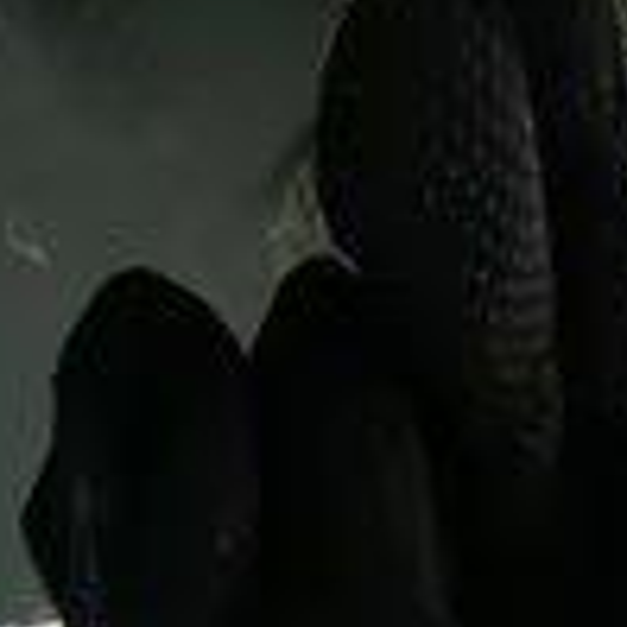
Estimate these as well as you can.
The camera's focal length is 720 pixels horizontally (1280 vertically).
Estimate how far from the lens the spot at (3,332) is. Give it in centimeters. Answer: 16.6
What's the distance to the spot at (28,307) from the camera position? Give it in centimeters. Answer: 16.4
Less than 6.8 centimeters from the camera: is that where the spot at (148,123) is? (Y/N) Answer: N
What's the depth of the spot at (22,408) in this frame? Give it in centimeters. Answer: 19.6
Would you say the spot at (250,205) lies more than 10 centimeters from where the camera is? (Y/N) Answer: Y
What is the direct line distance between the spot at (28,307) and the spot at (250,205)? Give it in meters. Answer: 0.048
